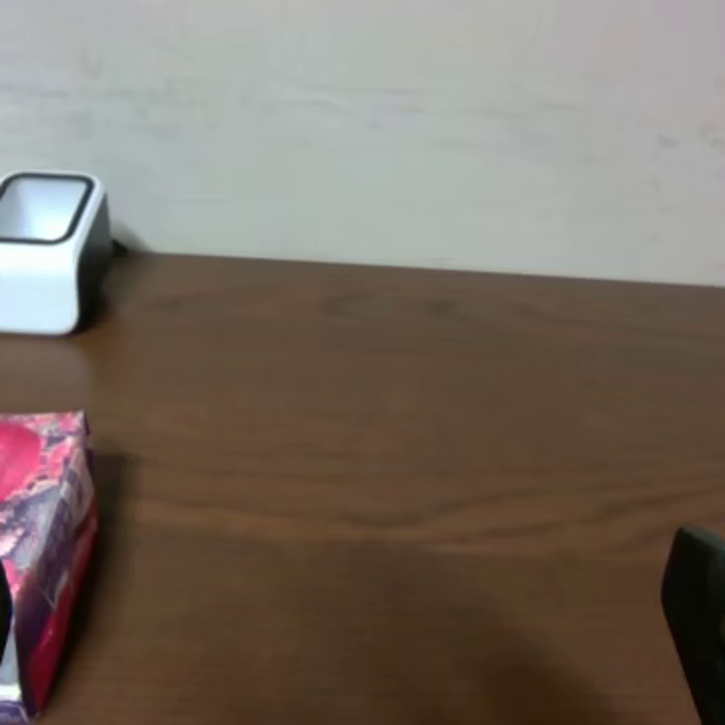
Along the gripper's pointing direction, how far is the fingertip plane from the white scanner at (x=31, y=254)?
Still 36.2 centimetres.
In this wrist-cam shot, is the white scanner at (x=31, y=254) on the left or the right side of the fingers?
I'd say left.
